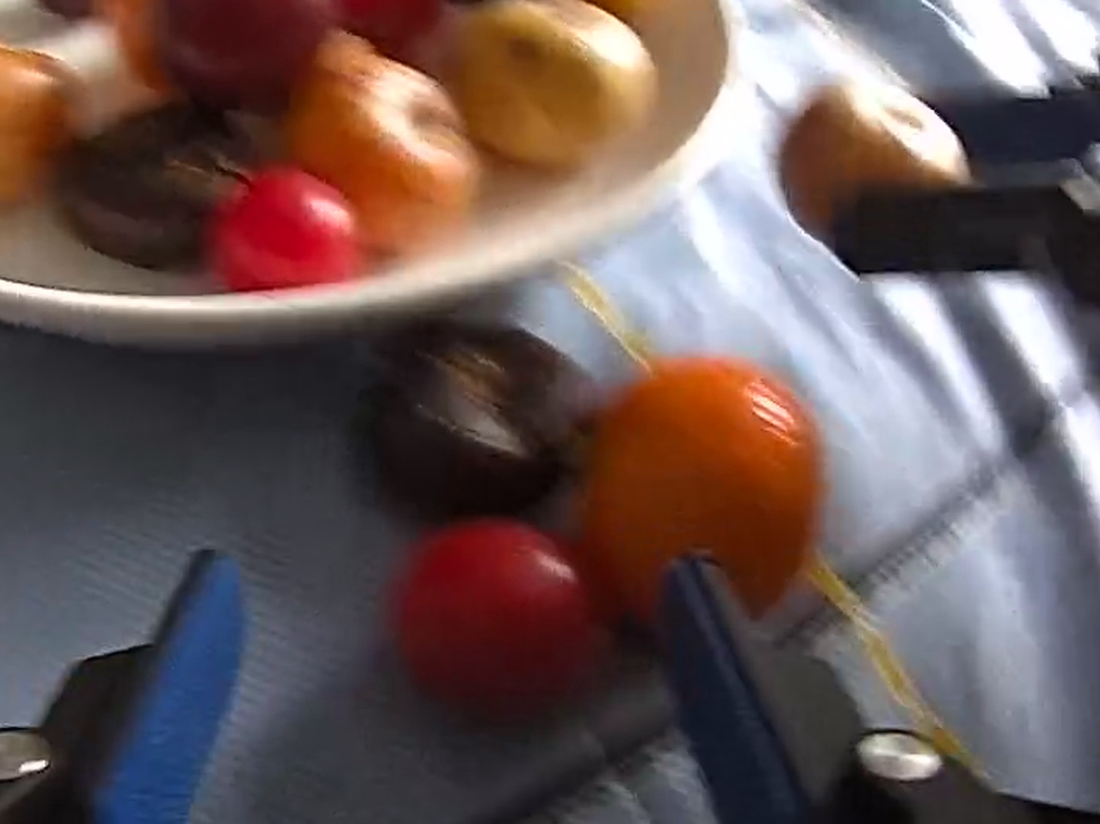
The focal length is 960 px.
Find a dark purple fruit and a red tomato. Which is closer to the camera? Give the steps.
Dark purple fruit: pixel (470, 417), depth ≈ 16.0 cm
Red tomato: pixel (496, 617), depth ≈ 13.3 cm
Compare the depths: 13.3 < 16.0
Answer: red tomato
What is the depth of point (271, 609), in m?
0.15
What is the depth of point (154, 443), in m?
0.17
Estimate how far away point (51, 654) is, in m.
0.14
